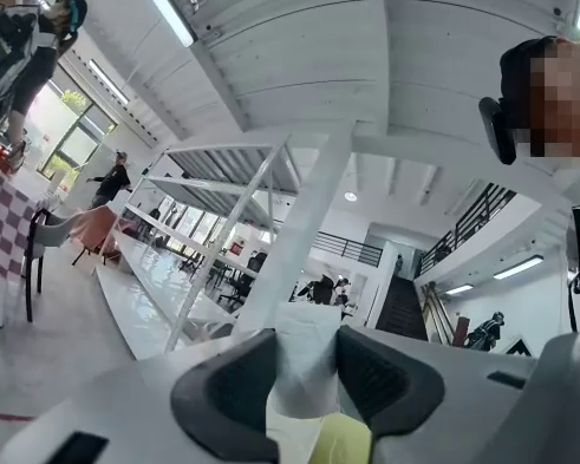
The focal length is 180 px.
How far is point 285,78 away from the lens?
1.691 m

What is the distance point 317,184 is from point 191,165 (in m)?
1.743

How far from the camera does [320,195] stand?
1.455m

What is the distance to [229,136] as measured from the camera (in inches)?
106.68

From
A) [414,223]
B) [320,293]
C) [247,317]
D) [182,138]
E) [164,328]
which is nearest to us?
[247,317]

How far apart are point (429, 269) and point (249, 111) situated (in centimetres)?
610.0

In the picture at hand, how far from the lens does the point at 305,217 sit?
1398 millimetres

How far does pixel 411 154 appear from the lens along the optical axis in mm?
1528

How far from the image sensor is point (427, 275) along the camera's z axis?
460.8 centimetres

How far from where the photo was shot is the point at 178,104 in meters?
2.685

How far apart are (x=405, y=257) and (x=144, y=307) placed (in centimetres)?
888.2

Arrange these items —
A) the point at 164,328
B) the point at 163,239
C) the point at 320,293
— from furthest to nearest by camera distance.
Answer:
the point at 163,239, the point at 320,293, the point at 164,328

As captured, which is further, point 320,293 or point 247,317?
point 320,293

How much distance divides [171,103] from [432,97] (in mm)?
4069

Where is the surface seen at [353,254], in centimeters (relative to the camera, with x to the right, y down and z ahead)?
(277.4, 97.0, 743.5)

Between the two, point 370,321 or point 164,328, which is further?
point 370,321

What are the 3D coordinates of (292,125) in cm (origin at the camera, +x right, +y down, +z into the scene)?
(1.7, -143.1, 222.2)

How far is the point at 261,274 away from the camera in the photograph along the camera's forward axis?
129.2 cm

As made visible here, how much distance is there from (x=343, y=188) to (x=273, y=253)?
23.295ft

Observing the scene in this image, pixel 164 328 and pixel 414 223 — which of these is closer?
pixel 164 328

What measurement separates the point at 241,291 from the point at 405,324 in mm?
3774

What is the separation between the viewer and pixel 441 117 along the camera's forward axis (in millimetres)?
1244

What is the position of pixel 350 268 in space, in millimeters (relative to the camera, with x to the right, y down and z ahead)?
(2494, 1518, 7052)
